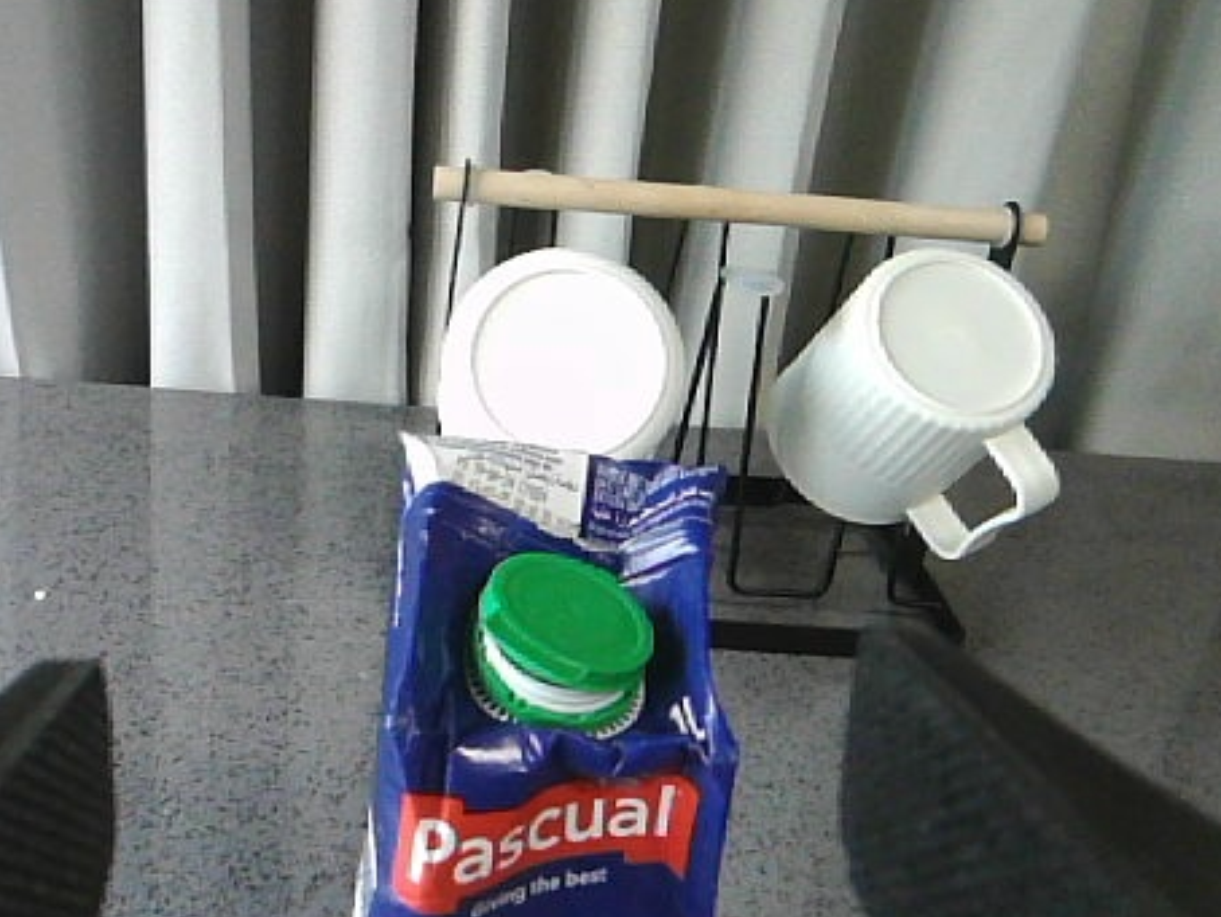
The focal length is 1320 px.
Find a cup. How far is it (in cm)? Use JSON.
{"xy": [923, 375], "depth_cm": 46.4}
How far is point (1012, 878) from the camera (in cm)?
8.4
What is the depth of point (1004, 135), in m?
0.651
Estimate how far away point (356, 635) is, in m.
0.527
